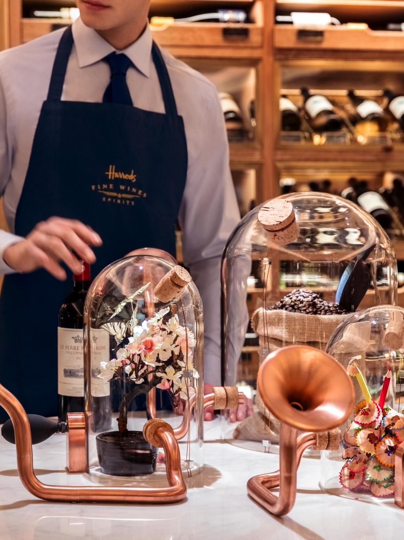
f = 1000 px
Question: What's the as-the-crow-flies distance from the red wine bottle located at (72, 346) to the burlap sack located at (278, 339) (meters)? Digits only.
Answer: 0.35

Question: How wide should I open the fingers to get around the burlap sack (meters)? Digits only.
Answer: 0.14

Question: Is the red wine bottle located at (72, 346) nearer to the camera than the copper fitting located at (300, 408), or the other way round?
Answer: copper fitting

